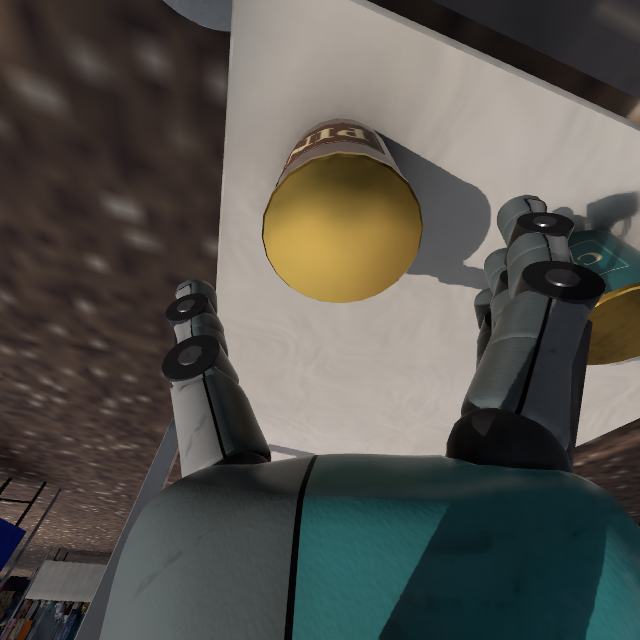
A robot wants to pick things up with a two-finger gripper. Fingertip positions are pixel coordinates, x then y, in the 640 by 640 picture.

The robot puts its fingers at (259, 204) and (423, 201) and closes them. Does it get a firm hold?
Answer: Yes

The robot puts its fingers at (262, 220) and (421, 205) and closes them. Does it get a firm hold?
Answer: Yes

